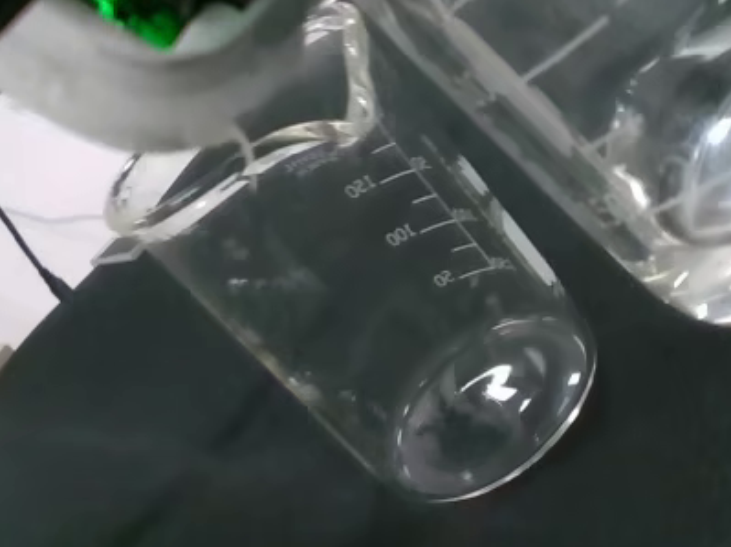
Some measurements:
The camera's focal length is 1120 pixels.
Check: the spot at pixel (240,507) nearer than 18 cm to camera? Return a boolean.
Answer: false
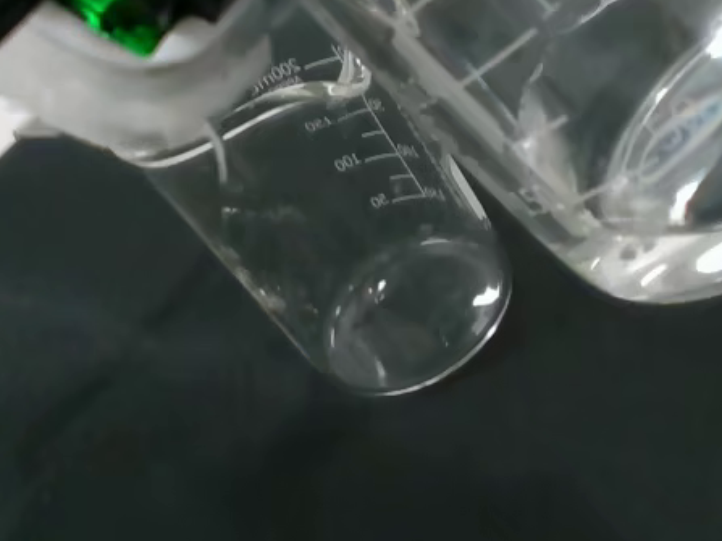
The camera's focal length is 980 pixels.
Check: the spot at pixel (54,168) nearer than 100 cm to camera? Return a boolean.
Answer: true
